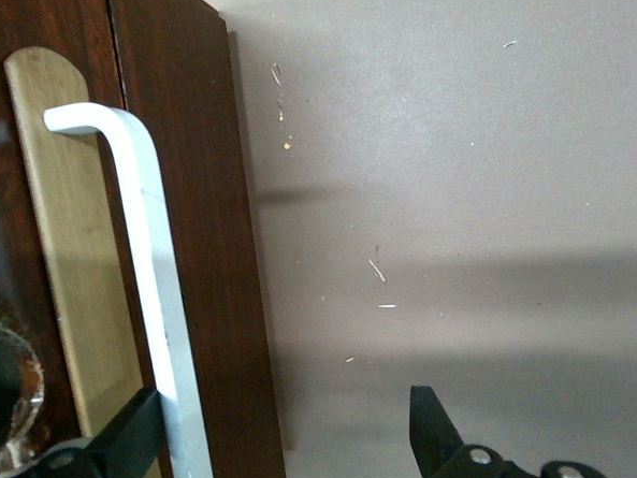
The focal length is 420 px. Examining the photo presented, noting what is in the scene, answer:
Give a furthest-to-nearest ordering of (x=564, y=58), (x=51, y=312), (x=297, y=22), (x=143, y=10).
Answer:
1. (x=297, y=22)
2. (x=564, y=58)
3. (x=143, y=10)
4. (x=51, y=312)

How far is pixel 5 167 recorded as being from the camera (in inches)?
5.09

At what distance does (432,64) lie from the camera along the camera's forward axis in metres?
0.243

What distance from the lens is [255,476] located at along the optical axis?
10.31 inches

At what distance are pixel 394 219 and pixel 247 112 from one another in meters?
0.124

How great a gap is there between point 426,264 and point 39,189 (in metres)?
0.208

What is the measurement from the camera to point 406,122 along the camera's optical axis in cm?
25.3

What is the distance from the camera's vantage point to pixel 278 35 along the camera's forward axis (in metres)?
0.270

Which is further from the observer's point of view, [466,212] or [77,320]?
[466,212]

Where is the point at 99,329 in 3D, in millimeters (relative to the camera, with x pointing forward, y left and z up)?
(153, 82, -34)

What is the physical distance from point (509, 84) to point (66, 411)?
0.849ft

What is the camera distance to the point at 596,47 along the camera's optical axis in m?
0.217

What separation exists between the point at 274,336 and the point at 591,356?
7.95 inches

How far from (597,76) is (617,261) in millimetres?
100

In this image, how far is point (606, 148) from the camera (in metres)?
0.223

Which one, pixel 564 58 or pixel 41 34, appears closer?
pixel 41 34

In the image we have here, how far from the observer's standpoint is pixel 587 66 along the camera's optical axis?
0.219 m

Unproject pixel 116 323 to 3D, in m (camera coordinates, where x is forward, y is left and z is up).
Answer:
(0.161, 0.079, -0.033)

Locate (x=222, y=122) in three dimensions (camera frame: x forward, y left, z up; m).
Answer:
(0.260, 0.060, 0.073)

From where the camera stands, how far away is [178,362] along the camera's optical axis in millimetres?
142

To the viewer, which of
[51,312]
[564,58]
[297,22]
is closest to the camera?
[51,312]

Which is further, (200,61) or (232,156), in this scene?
(232,156)

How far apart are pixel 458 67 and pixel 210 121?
147 millimetres
